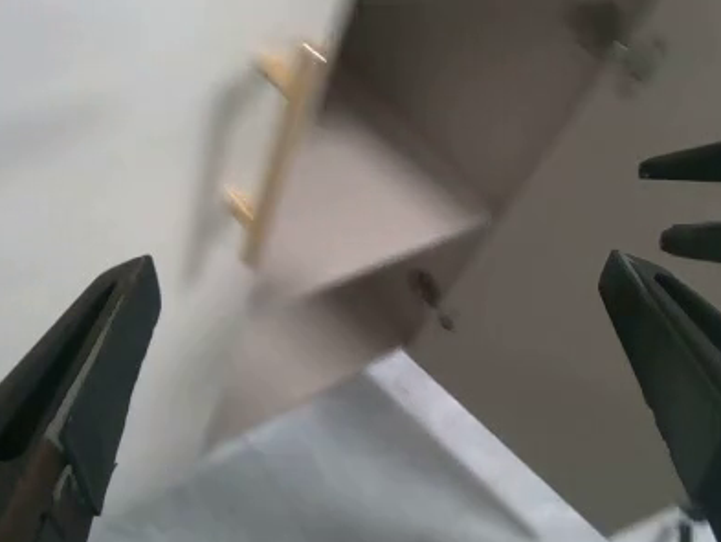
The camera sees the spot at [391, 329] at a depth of 93.9 cm.
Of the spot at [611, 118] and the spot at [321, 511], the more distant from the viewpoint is the spot at [321, 511].
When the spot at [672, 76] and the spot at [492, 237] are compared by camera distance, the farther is the spot at [492, 237].
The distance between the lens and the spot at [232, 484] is 79.8 cm.
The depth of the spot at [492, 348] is 84.8 cm.
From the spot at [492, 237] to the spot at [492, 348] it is 16.6 cm.
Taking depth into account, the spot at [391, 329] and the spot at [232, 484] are 33.2 cm apart.
